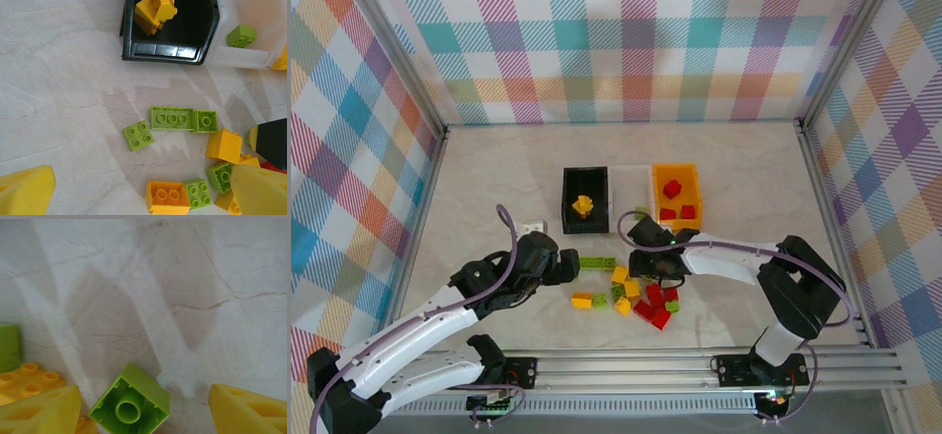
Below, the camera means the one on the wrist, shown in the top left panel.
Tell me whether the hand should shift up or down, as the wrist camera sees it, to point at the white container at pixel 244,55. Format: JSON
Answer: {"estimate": "up"}
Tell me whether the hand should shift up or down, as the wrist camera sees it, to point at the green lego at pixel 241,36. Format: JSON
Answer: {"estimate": "up"}
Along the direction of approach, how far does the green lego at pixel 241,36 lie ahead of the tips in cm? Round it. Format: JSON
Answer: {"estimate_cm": 24}
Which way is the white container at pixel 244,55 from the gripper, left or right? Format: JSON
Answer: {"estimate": "right"}
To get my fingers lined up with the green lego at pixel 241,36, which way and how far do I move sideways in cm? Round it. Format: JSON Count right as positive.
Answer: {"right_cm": 17}
